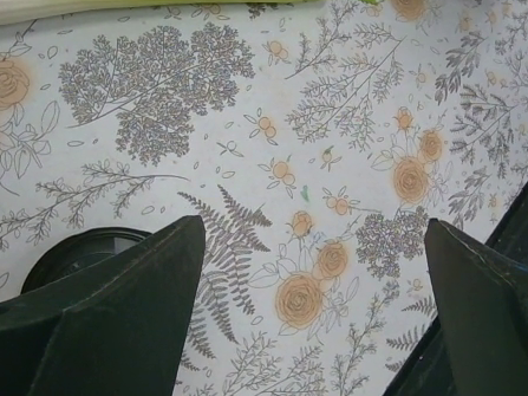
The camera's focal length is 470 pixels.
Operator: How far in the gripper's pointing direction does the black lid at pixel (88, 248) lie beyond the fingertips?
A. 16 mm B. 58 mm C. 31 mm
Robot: B
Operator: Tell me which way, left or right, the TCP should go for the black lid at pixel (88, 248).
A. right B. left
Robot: B
